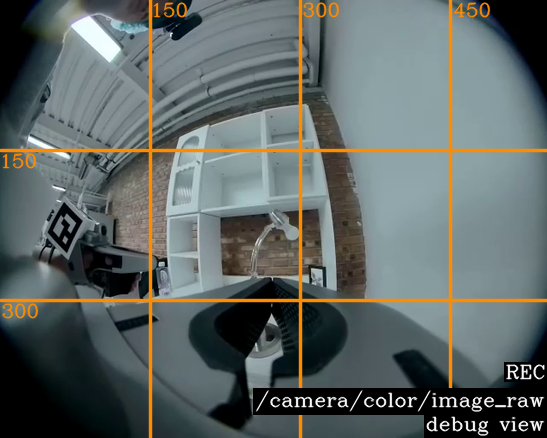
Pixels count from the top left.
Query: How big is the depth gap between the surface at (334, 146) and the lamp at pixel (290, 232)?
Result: 19.0 in
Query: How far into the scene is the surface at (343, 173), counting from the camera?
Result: 34.7 in
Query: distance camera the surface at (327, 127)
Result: 37.4 in
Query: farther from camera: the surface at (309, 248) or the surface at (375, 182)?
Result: the surface at (309, 248)
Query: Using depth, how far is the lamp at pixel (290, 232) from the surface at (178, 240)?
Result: 31.5 in
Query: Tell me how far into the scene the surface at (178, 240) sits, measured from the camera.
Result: 30.1 in
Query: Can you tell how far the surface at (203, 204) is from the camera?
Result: 28.5 in
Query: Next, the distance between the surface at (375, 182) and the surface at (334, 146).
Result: 19.5 in
